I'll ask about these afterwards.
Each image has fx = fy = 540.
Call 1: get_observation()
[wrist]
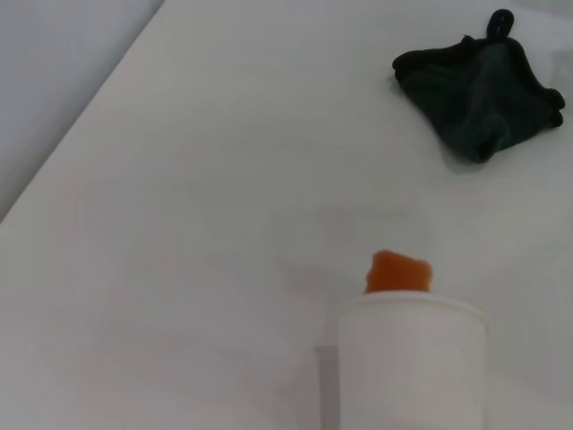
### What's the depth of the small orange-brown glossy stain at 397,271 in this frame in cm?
32.0 centimetres

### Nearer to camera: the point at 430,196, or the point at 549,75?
the point at 430,196

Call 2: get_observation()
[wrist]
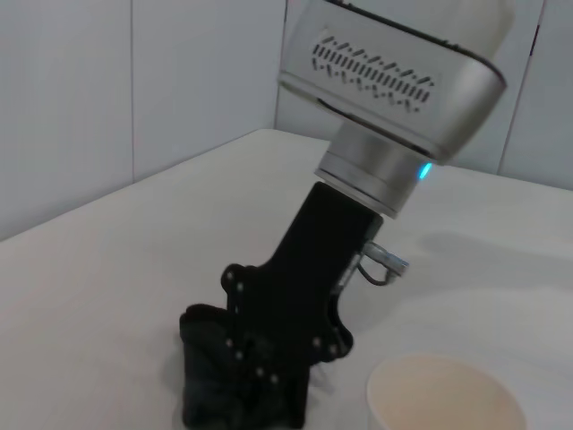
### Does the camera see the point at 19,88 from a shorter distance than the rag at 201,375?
no

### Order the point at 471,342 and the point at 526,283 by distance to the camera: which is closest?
the point at 471,342

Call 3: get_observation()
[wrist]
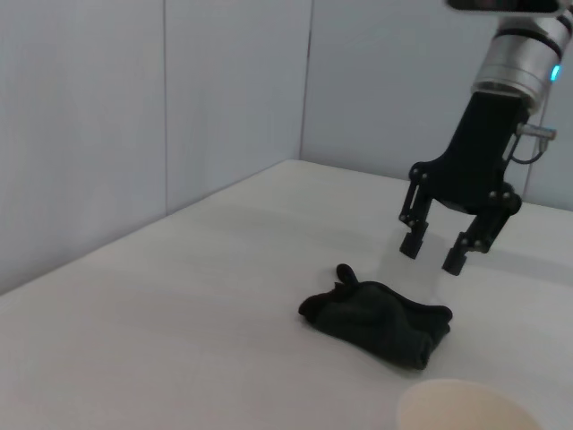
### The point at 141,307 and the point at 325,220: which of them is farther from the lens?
the point at 325,220

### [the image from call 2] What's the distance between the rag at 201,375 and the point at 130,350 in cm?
8.5 centimetres

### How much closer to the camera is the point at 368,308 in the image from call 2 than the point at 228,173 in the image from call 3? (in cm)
35.4 centimetres

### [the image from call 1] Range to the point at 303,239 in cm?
34.5 centimetres

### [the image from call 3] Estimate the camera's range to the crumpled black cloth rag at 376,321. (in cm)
45.1 centimetres

